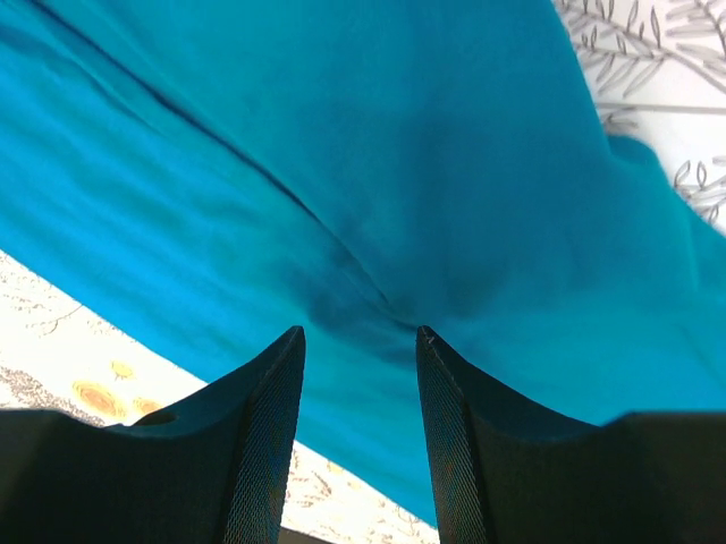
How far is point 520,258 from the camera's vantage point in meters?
0.13

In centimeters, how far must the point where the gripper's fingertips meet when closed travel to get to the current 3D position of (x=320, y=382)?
5.4

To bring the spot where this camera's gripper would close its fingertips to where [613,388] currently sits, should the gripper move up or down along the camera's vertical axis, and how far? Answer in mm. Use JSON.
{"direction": "down", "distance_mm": 20}

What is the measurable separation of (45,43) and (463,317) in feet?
0.51

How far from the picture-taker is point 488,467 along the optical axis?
0.06 metres

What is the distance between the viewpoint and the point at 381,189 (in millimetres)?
129

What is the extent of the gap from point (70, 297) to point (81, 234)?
5.9cm

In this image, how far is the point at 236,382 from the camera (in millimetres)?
94

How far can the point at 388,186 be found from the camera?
0.13 meters

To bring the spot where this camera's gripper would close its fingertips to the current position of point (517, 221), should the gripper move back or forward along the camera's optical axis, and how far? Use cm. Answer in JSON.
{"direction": "back", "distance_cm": 2.6}

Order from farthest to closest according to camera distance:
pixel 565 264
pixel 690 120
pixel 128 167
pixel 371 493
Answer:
pixel 371 493
pixel 128 167
pixel 565 264
pixel 690 120

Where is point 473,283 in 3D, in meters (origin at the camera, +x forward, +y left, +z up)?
(0.138, -0.034, -0.002)

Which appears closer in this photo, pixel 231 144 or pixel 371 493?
pixel 231 144

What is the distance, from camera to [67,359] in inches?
10.43

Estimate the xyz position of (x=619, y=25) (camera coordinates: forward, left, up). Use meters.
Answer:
(0.098, -0.057, 0.056)

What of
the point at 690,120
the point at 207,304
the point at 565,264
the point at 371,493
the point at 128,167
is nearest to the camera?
the point at 690,120

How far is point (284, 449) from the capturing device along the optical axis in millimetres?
109

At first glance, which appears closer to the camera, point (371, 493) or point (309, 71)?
point (309, 71)

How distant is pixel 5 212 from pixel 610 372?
247mm

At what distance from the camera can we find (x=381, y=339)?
16.6 cm

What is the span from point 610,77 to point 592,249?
4.4 cm

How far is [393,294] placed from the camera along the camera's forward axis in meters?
0.15

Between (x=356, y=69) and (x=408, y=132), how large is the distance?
2.0 centimetres

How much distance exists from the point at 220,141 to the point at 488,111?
80 millimetres

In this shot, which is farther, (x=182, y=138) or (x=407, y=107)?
(x=182, y=138)

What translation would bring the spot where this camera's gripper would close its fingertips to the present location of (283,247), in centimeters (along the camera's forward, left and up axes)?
(0.4, 2.6, 2.9)

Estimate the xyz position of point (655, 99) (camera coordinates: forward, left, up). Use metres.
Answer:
(0.105, -0.069, 0.042)
